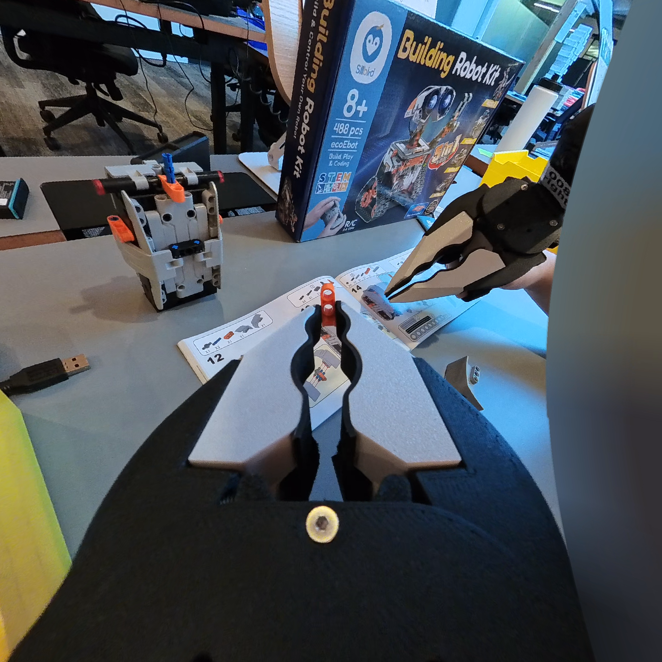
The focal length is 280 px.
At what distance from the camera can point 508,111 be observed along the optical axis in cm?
368.4

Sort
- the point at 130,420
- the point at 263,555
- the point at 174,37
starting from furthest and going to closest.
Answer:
the point at 174,37, the point at 130,420, the point at 263,555

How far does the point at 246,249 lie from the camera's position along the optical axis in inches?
13.05

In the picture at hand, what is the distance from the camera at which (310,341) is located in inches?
4.19

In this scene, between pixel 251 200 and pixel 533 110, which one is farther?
pixel 533 110

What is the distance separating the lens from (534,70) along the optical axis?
4853 millimetres

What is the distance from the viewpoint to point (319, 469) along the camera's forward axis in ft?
0.651

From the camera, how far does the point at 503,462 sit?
0.064 meters

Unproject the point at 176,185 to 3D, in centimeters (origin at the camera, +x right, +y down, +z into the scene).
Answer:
(-9.8, -9.2, 17.5)

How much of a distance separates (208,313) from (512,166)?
2.047 feet

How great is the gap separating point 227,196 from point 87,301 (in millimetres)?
239

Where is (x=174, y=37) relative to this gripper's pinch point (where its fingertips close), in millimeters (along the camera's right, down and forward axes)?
(-633, -1171, 970)

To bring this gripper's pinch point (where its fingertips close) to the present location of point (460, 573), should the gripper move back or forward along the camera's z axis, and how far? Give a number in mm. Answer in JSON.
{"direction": "back", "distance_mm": 108}

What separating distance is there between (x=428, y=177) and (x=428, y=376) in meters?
0.443

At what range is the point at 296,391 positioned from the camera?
0.083 meters

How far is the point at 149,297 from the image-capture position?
24.4cm

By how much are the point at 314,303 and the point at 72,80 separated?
2.247 m

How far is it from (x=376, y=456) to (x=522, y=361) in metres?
0.342

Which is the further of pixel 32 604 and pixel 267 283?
pixel 267 283

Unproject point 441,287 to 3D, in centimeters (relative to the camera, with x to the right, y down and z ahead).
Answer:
(9.8, -3.9, 24.6)

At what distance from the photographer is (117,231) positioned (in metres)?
0.185

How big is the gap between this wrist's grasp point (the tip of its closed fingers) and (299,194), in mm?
224

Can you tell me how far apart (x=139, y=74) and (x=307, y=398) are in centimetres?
417.0

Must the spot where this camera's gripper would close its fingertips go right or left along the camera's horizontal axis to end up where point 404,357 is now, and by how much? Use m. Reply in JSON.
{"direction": "right", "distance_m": 0.026}

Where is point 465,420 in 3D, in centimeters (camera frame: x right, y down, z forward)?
(3.6, 2.4, 7.4)

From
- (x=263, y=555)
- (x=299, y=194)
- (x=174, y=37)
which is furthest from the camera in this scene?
(x=174, y=37)

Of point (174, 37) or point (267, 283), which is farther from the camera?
point (174, 37)
